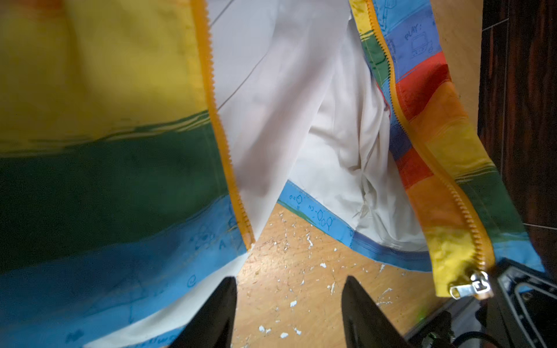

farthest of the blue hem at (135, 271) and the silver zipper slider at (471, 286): the silver zipper slider
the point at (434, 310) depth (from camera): 37 cm
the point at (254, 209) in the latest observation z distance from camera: 15 cm
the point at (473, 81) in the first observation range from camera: 44 cm
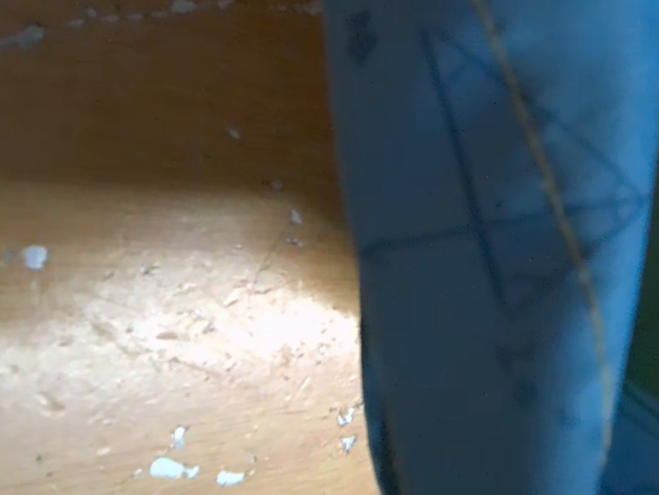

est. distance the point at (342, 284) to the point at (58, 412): 6 cm
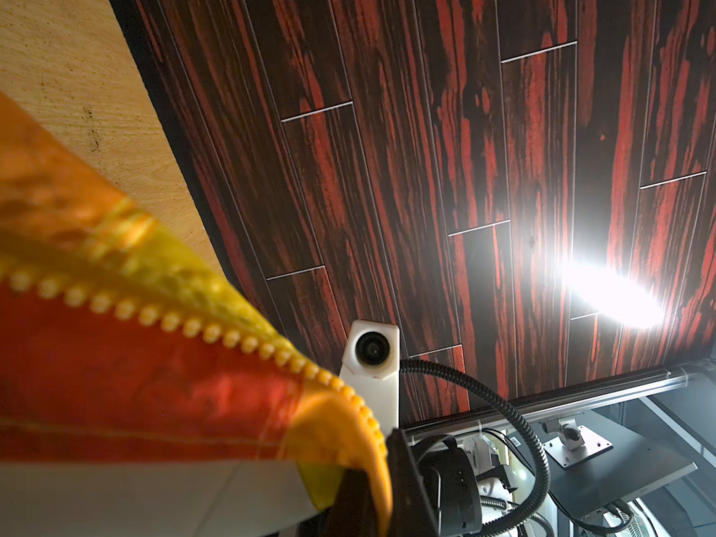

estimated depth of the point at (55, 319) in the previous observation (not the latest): 14 cm
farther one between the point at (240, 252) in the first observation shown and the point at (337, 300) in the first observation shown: the point at (337, 300) in the first observation shown
